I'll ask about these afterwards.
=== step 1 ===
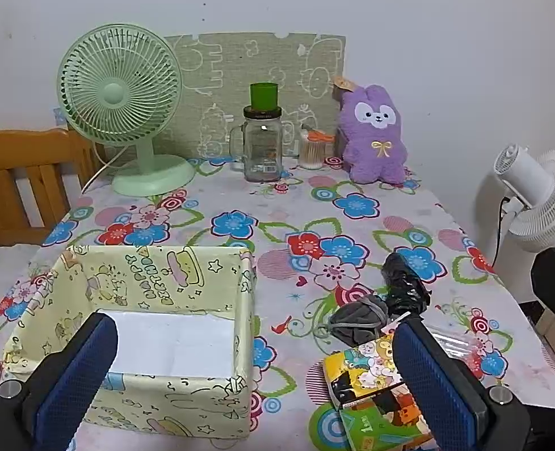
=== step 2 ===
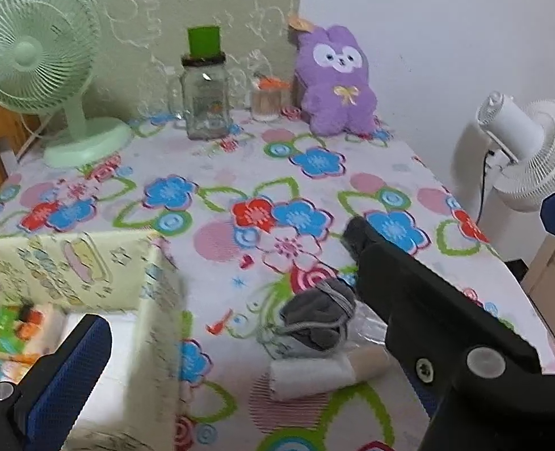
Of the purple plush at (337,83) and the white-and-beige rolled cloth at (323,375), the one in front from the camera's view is the white-and-beige rolled cloth.
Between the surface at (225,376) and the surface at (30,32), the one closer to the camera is the surface at (225,376).
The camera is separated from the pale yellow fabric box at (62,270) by 23.8 centimeters.
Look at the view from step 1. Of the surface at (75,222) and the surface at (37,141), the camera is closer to the surface at (75,222).
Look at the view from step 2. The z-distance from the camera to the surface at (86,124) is 58.1 centimeters.
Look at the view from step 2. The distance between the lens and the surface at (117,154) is 53.1 centimeters.
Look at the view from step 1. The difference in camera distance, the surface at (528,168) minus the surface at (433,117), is -10.8 centimeters.
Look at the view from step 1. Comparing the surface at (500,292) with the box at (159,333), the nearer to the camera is the box at (159,333).
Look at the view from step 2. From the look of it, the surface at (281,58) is 63.5 centimeters from the camera.
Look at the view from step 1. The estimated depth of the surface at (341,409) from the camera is 26.9 centimeters.
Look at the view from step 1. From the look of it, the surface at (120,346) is 32.7 centimeters from the camera.
